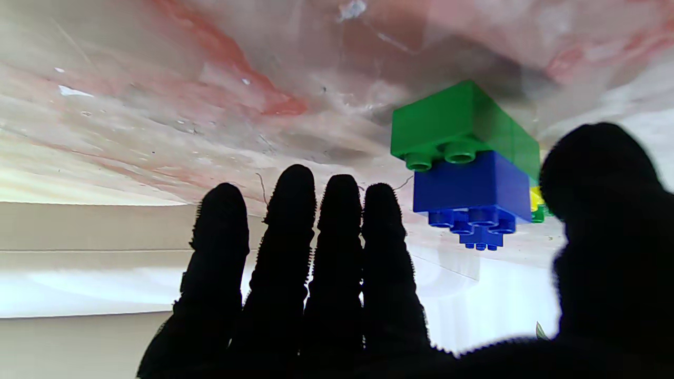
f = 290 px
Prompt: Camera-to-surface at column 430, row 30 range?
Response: 7.8 cm

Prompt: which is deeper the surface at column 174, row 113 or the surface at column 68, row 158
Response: the surface at column 68, row 158

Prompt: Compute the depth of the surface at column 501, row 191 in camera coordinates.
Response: 9.3 cm

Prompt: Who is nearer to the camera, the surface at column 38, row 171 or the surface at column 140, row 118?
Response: the surface at column 140, row 118

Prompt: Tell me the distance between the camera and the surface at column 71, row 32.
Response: 9.7 cm

